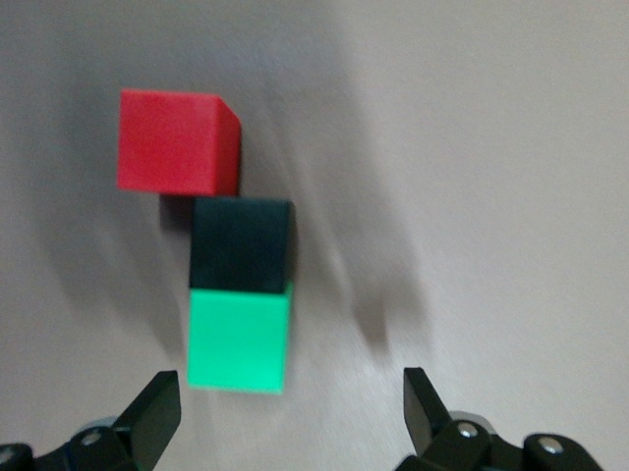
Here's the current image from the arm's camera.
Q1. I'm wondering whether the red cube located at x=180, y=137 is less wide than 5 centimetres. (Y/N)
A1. Y

